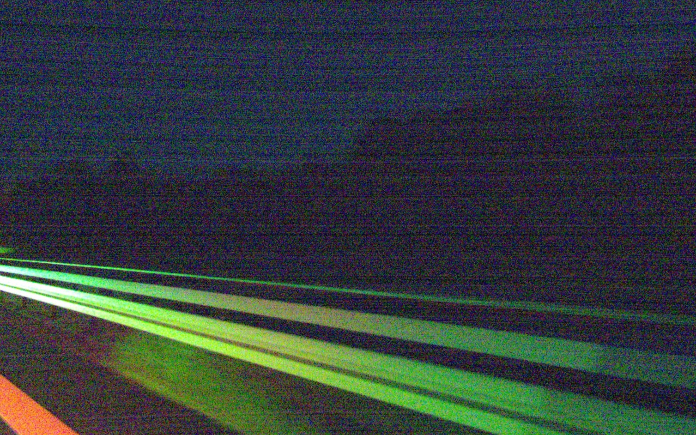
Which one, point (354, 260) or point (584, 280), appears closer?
point (584, 280)

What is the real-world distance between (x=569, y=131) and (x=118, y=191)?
57.0 meters

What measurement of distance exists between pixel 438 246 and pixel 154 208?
135 ft

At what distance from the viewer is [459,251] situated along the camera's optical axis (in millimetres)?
27846

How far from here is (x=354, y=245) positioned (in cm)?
3474

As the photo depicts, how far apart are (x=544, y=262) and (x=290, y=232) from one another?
2074cm

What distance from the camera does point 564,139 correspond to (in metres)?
27.7

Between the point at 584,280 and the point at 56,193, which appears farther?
the point at 56,193

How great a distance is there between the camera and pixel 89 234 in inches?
2757

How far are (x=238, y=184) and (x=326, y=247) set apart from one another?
47.1 feet

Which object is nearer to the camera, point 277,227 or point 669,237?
point 669,237

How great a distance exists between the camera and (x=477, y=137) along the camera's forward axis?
31614mm

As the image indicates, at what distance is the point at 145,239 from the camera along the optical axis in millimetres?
56921

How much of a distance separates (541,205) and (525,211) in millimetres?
980

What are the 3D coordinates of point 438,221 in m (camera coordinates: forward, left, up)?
(29.54, -5.82, -0.28)

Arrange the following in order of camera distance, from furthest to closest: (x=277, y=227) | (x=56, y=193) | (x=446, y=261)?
(x=56, y=193) > (x=277, y=227) > (x=446, y=261)

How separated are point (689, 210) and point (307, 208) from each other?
2667cm

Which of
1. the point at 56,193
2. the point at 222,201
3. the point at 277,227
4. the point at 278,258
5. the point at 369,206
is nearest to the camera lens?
the point at 278,258

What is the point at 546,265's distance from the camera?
21.5m

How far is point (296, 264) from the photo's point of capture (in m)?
33.1

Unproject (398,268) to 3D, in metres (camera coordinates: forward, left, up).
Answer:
(26.37, -2.88, -2.83)

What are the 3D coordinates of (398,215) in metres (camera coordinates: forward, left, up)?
(32.83, -3.57, 0.11)

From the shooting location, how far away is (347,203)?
36131mm
